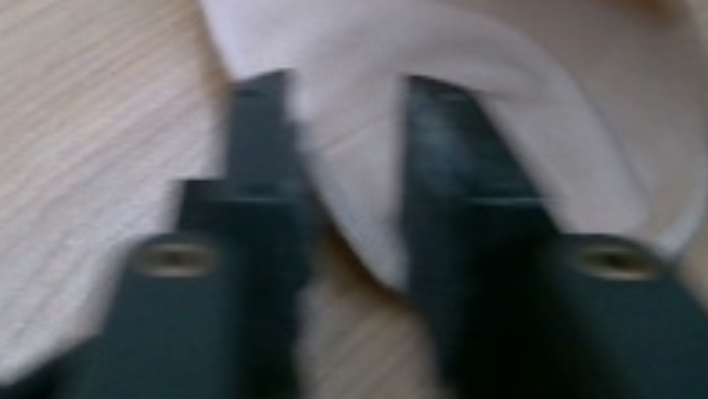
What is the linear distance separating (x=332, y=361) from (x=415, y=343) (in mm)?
12

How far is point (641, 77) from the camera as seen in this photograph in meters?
0.121

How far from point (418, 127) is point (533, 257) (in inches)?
0.84

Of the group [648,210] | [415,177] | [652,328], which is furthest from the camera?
[648,210]

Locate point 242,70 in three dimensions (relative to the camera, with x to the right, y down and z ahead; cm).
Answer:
(-1.6, -1.8, 10.6)

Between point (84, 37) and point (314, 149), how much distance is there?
43 millimetres

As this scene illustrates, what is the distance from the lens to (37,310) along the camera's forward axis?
98 mm

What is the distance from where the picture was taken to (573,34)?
12.2 cm

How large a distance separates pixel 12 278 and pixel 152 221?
0.020 metres

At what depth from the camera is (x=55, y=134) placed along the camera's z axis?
0.355ft

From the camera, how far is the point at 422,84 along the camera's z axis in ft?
0.315

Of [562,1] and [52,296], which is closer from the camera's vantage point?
[52,296]

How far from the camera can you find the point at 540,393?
7.6cm

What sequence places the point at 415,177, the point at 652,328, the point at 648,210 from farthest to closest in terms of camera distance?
the point at 648,210
the point at 415,177
the point at 652,328

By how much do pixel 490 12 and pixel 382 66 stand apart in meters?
0.022

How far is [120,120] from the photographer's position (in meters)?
0.112

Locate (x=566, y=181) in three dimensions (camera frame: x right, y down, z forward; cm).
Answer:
(2.9, -0.3, 11.0)

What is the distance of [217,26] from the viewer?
110 mm

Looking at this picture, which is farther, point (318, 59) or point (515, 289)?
point (318, 59)

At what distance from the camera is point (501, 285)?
3.08 inches

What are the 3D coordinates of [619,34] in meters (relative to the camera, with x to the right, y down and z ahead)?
(0.041, -0.026, 0.123)

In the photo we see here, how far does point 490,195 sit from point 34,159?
0.066 m
